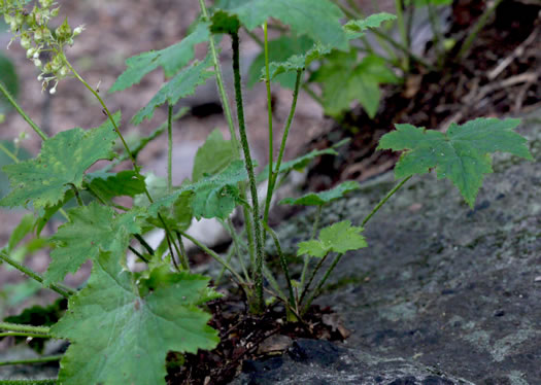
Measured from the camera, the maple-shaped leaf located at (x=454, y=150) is 48.8cm away.
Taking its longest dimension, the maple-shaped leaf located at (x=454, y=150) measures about 9.5cm.
